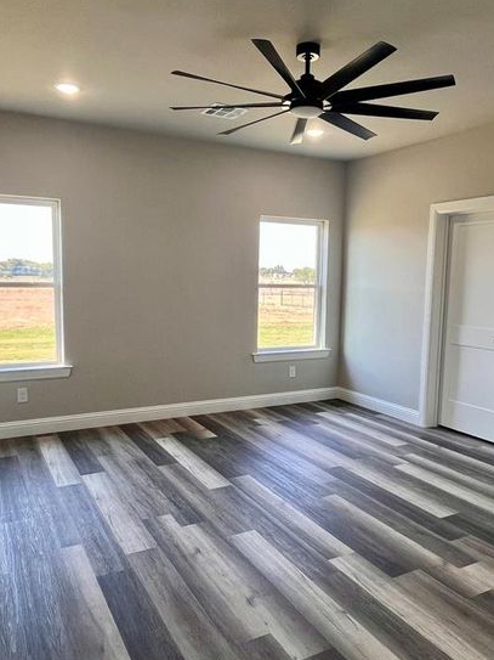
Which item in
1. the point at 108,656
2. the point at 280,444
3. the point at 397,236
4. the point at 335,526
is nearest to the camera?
the point at 108,656

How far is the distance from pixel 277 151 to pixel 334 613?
4.53 metres

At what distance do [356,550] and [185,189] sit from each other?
3703 mm

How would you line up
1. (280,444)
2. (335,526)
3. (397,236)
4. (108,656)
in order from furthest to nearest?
(397,236) → (280,444) → (335,526) → (108,656)

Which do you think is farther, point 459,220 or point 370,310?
point 370,310

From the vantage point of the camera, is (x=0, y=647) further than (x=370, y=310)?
No

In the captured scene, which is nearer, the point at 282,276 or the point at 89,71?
the point at 89,71

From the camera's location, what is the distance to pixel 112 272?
4.85 metres

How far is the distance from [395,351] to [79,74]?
382 cm

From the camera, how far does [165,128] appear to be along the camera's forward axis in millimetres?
4695

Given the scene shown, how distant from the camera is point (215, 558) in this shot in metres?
2.66

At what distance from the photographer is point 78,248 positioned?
4693 millimetres

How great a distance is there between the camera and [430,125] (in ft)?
14.3

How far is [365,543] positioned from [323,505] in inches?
20.0

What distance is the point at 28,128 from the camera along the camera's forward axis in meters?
4.42

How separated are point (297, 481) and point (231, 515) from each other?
714 mm

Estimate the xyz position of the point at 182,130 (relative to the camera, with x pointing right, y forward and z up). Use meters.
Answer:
(-0.59, 4.76, 1.84)

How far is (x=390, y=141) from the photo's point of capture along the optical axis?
491 cm

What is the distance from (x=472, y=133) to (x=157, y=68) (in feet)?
9.15

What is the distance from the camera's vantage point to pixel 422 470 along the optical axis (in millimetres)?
3901

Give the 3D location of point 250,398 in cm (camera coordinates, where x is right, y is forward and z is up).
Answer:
(4, 568, -76)

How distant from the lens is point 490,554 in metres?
2.73

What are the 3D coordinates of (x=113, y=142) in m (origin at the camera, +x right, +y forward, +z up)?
(-1.23, 4.75, 1.72)
